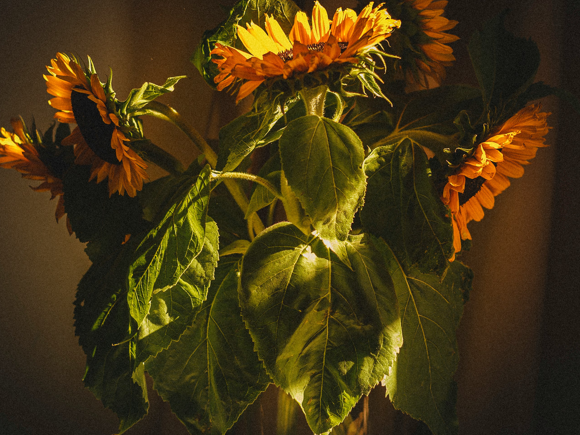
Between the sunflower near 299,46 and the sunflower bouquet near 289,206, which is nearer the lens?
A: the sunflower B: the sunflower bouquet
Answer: A: the sunflower
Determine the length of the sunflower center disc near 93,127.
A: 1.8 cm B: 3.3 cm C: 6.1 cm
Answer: C: 6.1 cm
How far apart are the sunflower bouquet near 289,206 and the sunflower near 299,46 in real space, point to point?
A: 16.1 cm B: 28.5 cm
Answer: A: 16.1 cm
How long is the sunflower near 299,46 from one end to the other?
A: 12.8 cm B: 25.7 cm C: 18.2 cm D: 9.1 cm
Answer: A: 12.8 cm
